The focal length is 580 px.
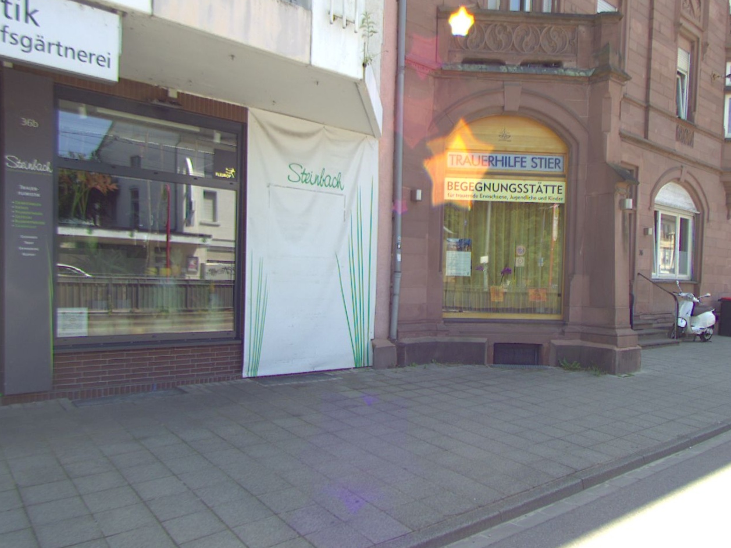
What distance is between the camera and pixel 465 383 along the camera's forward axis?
750cm

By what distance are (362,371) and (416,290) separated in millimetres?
1716

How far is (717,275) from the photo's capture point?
16.2 metres

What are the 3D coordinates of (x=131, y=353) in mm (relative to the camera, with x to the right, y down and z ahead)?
(-2567, 845, 6402)

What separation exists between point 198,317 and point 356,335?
2.29m

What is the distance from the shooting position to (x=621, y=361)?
28.6 feet

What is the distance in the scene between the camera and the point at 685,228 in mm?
16017

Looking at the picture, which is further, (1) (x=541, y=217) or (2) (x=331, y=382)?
(1) (x=541, y=217)

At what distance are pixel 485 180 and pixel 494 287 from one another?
68.1 inches

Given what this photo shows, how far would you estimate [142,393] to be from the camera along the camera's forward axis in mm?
6278

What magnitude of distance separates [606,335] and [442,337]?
8.39 ft

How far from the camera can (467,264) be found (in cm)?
955

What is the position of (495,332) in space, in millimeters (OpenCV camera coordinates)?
(2098, 909, 9218)

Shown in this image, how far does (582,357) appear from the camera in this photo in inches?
358

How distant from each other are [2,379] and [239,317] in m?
2.55

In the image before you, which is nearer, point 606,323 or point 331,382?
point 331,382

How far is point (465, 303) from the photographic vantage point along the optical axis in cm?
1002

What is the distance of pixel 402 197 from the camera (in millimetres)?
8825

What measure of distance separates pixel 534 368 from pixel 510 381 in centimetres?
122

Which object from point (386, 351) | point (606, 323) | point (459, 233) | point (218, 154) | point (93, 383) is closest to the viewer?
point (93, 383)

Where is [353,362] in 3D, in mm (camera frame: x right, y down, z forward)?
(-170, 1230, 8236)

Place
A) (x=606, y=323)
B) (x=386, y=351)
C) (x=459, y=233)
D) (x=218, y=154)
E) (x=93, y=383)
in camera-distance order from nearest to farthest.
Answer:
(x=93, y=383) → (x=218, y=154) → (x=386, y=351) → (x=606, y=323) → (x=459, y=233)

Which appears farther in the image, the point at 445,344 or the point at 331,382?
the point at 445,344
